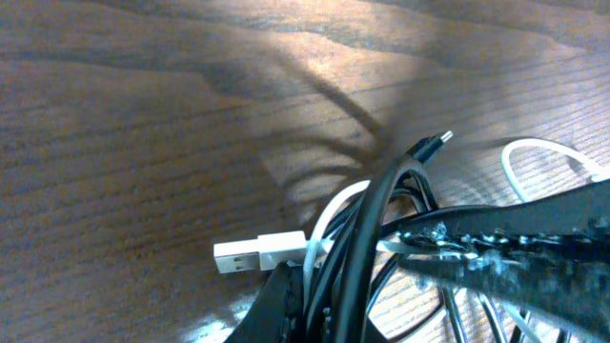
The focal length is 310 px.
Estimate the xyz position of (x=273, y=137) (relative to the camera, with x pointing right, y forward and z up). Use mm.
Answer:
(-11, 100, 11)

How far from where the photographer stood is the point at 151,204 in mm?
86

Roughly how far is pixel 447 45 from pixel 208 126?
4.15 inches

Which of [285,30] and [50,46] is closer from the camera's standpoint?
[50,46]

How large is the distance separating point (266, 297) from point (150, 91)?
0.206ft

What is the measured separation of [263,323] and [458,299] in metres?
0.12

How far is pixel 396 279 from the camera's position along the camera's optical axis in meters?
0.12

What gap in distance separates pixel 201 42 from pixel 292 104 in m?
0.03

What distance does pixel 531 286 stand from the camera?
0.212 feet

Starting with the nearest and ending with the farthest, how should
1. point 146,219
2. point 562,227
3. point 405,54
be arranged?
point 562,227
point 146,219
point 405,54

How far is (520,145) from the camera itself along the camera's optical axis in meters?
0.16

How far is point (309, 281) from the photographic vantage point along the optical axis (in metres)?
0.09

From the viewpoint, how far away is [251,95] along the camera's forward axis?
9.7 centimetres

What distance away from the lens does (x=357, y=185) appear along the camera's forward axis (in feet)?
0.37

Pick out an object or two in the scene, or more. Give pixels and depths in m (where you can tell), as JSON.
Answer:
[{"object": "black cable", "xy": [367, 224]}, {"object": "white USB plug", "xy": [254, 256], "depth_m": 0.091}]

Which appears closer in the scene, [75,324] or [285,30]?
[75,324]

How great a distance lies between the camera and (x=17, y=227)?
7.4 centimetres

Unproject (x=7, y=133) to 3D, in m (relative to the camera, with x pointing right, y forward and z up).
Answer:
(-0.071, 0.072, 0.009)
